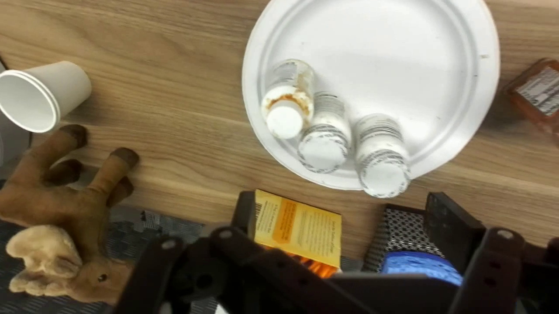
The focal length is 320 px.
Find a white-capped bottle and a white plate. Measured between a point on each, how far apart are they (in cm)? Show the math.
White-capped bottle: pixel (288, 103), depth: about 23.0 cm
White plate: pixel (400, 53), depth: about 28.1 cm
Offset in the image plane: about 11.2 cm
Depth offset = 28.1 - 23.0 = 5.1 cm
Straight-line distance = sqrt(offset in the image plane^2 + depth offset^2) = sqrt(11.2^2 + 5.1^2) = 12.3 cm
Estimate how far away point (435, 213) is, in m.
0.150
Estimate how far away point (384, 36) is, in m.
0.276
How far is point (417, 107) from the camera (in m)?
0.305
